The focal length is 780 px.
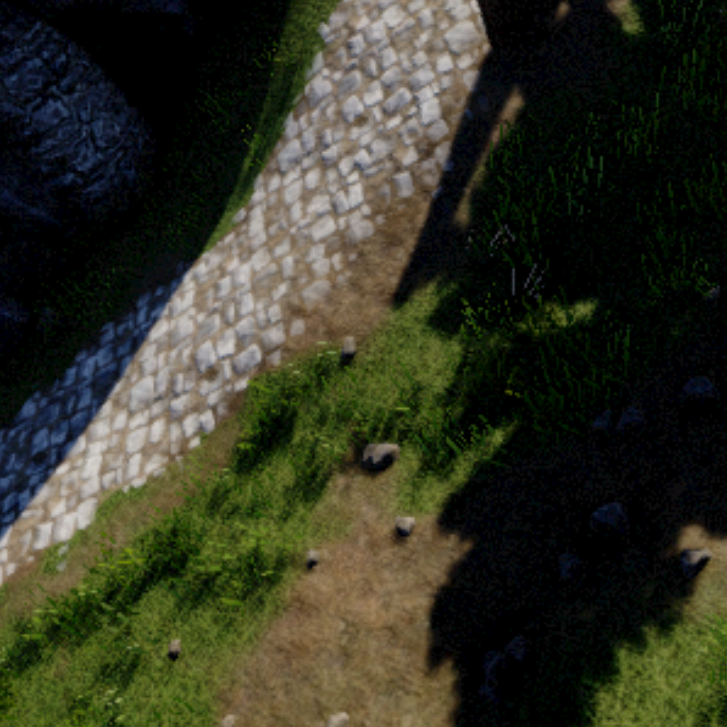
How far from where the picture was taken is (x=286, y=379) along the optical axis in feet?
30.3

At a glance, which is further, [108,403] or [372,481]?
[108,403]

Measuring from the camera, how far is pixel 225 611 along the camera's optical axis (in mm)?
7697

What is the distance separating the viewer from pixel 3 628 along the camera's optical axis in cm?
872

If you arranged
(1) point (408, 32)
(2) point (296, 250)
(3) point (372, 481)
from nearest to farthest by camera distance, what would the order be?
1. (3) point (372, 481)
2. (2) point (296, 250)
3. (1) point (408, 32)

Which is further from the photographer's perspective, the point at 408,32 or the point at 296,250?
the point at 408,32

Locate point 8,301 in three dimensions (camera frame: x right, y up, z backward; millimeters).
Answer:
(-5802, 981, -12735)

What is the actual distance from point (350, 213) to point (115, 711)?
250 inches

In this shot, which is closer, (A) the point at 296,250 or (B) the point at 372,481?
(B) the point at 372,481

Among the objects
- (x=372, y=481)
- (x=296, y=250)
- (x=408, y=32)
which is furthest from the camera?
(x=408, y=32)

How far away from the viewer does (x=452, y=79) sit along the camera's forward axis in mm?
10256

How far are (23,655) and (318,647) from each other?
3610 mm

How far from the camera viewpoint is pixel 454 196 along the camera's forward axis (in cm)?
961

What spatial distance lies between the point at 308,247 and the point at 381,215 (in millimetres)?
1036

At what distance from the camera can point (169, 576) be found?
8.26 meters

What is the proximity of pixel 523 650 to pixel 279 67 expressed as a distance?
955cm

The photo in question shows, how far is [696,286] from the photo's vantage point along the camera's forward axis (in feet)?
25.8

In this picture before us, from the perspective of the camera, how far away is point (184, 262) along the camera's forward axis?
1171 centimetres

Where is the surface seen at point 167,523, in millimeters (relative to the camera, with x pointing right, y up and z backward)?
(-2213, -1813, -8652)

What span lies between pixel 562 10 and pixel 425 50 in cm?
180

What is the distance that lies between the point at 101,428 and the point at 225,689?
14.6 ft

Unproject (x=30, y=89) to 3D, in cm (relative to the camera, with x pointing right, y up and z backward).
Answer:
(-531, 433, -1261)

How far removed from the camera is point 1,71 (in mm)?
12422
